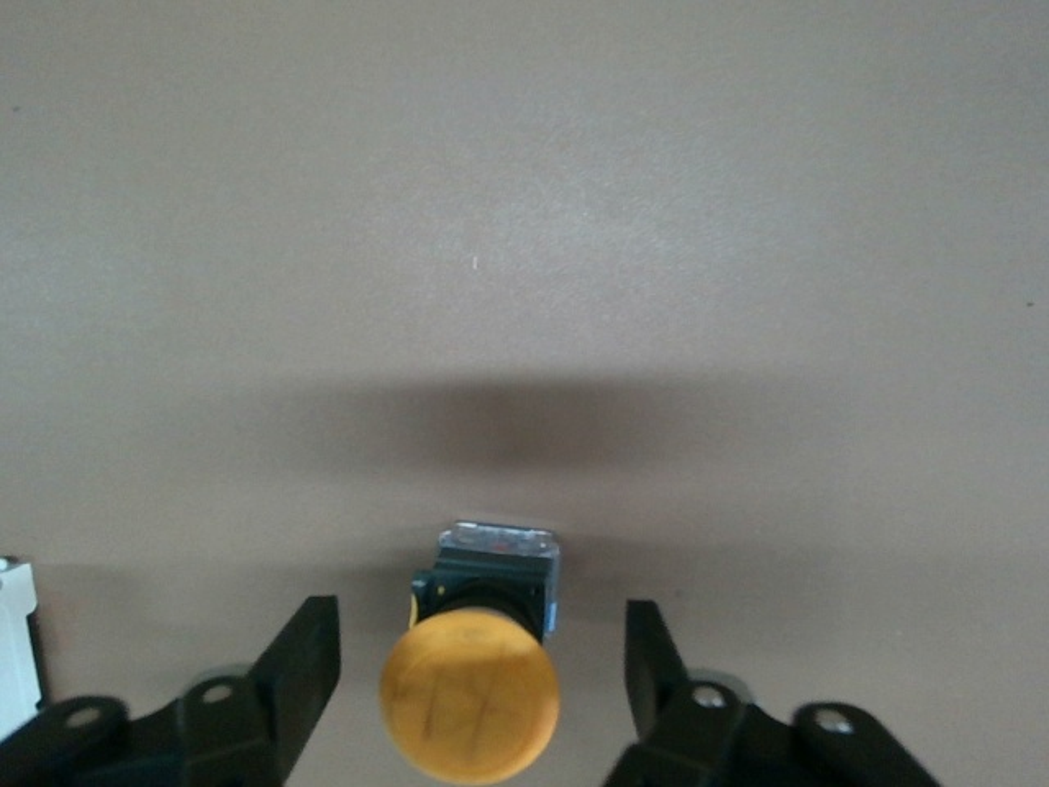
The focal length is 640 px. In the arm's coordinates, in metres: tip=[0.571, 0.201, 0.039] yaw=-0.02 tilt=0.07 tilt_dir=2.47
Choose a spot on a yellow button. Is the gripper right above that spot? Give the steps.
Yellow button: pixel (469, 692)
Where the gripper would land: (486, 626)
Offset right in the picture ≈ 0.000 m
Offset up in the picture ≈ -0.001 m
Picture right, in the arm's axes = (cos(yaw), sin(yaw)) = (cos(-0.02), sin(-0.02)) = (1.000, -0.020)
Picture up, in the arm's axes = (-sin(yaw), cos(yaw)) = (0.020, 1.000)
Move = offset right × picture right + offset up × picture up = 0.000 × (1.000, -0.020) + (-0.001) × (0.020, 1.000) = (0.000, -0.001) m
Goal = tip + move = (0.571, 0.201) + (0.000, -0.001) = (0.571, 0.200) m
Distance to move = √(0.000² + (-0.001)²) = 0.001 m
Lined up (within 0.02 m)? 0.001 < 0.02, so yes
